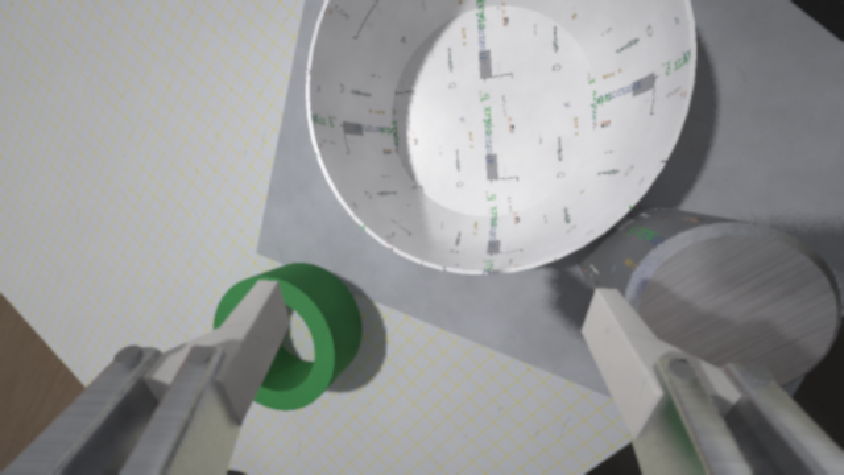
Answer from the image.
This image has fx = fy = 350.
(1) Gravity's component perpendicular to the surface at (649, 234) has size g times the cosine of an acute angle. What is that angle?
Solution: 90°
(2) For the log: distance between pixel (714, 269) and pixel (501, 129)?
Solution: 0.157 meters
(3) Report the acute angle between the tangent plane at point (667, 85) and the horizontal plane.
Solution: 86°
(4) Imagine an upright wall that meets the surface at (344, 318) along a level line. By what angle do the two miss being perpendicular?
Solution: 90°
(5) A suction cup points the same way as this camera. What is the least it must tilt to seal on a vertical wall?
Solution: 72°
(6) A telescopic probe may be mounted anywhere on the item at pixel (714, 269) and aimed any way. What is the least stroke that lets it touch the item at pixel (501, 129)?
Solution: 0.007 meters
